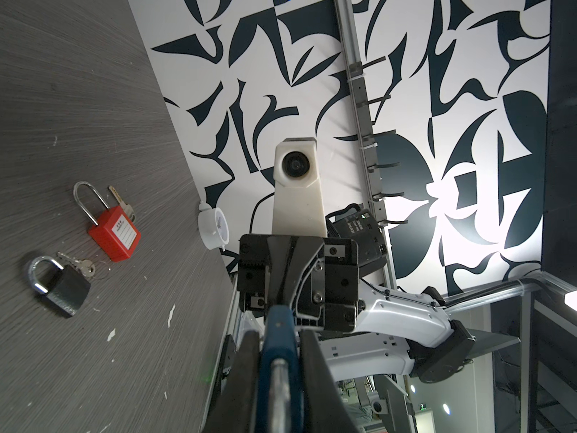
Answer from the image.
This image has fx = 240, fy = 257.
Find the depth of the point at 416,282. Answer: around 78.2 centimetres
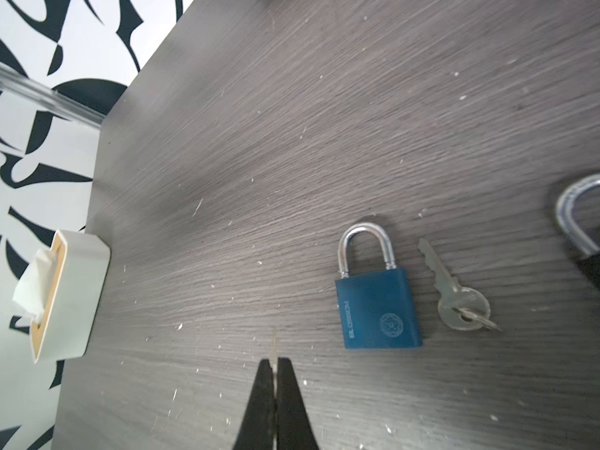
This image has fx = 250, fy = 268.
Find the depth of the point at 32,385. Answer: around 44.2 centimetres
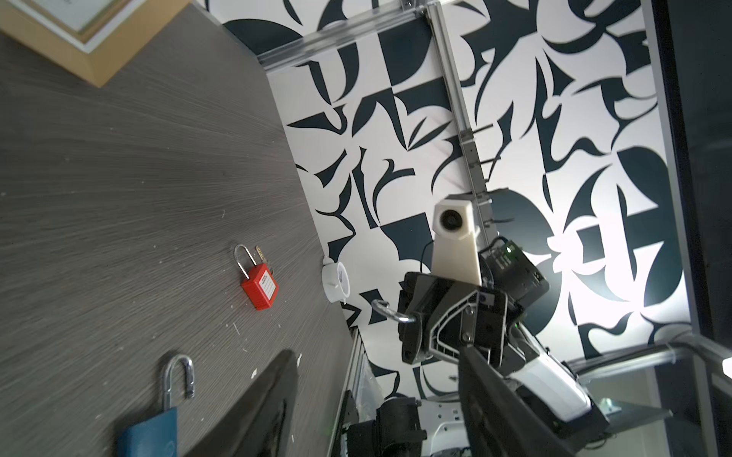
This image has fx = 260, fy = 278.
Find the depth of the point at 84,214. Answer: around 18.7 centimetres
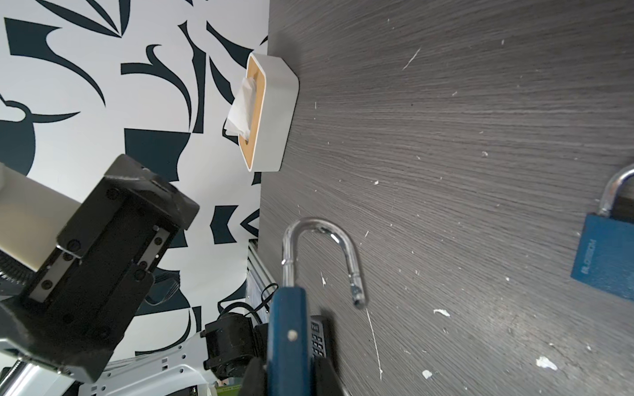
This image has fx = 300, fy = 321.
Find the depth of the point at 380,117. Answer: around 32.7 centimetres
